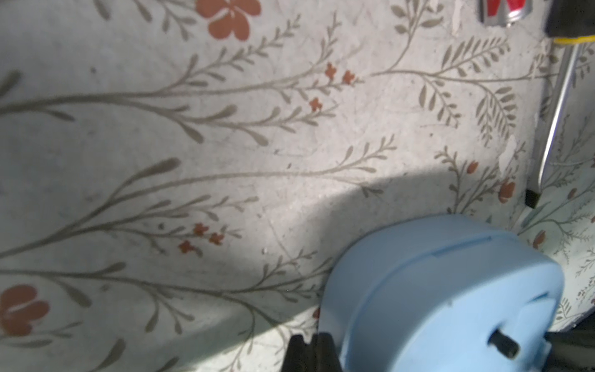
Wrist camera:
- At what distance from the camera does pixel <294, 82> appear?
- About 7.7 cm.
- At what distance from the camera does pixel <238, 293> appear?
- About 9.2 cm.
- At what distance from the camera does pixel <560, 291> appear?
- About 9.8 cm.
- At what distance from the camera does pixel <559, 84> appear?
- About 11.2 cm.
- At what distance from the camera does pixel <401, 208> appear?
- About 10.8 cm.
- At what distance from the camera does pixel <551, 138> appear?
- About 12.1 cm.
